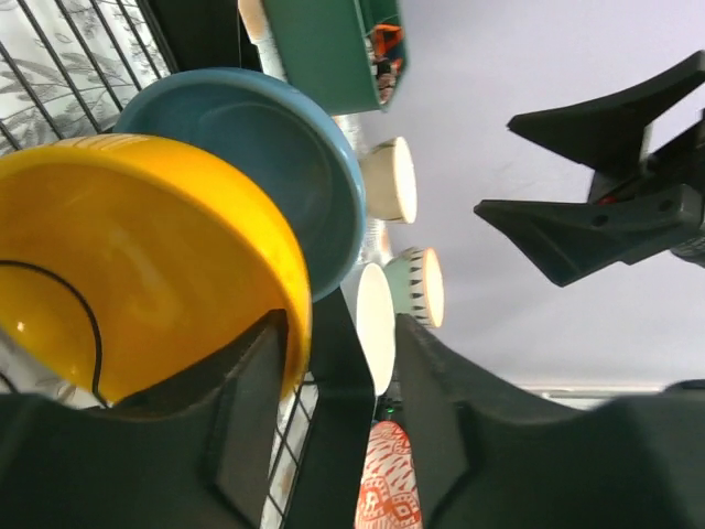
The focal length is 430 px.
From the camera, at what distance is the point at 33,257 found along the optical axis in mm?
146

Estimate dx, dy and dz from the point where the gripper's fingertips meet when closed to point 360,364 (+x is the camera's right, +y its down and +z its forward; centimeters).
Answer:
(1.4, 5.6, 18.5)

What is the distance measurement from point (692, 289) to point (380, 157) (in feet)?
1.84

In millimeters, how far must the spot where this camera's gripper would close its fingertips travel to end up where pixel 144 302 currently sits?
79

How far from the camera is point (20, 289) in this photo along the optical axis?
0.489 ft

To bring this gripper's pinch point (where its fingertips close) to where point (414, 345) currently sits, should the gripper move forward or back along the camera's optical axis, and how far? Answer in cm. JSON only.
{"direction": "back", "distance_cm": 3.6}

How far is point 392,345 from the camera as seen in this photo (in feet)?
1.44

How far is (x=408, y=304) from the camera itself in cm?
56.1

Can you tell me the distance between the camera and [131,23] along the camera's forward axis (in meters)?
0.23

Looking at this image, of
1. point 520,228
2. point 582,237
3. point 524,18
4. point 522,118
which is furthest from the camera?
point 524,18

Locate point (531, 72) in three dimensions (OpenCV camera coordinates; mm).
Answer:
(252, -264, 575)

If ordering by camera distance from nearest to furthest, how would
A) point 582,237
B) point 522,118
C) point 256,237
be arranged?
point 256,237 → point 582,237 → point 522,118

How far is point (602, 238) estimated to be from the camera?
0.26 metres

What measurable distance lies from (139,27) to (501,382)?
0.847ft

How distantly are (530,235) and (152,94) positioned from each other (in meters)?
0.24

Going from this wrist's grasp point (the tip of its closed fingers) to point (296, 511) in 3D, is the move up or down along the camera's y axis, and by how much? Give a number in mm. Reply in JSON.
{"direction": "down", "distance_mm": 143}

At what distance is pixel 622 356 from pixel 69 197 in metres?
0.91

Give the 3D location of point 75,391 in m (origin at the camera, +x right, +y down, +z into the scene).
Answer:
(-0.114, 0.052, 0.182)

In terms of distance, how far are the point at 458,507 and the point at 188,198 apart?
8.9 centimetres

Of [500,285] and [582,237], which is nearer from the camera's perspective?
[582,237]

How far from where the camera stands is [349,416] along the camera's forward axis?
13.30 inches

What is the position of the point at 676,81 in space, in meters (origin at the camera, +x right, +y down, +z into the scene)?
(0.205, -0.115, 0.263)

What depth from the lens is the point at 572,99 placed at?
581mm

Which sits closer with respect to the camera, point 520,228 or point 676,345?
point 520,228

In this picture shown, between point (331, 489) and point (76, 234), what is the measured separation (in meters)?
0.23

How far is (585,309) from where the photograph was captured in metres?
0.76

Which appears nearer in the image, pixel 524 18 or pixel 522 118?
pixel 522 118
